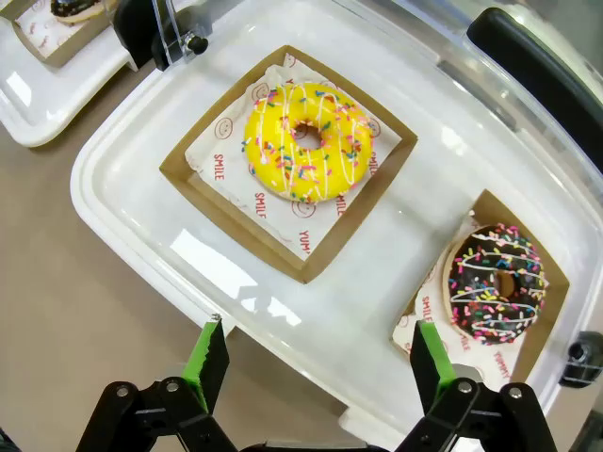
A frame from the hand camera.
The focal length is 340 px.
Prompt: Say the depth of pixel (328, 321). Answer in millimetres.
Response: 245 millimetres

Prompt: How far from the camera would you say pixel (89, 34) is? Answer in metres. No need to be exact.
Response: 0.25 metres

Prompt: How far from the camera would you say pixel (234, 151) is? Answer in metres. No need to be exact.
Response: 0.26 metres

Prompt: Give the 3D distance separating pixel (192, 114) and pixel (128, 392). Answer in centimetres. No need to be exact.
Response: 23 centimetres

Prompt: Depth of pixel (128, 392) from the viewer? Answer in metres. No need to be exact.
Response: 0.08 metres

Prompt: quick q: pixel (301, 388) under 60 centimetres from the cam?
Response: Yes

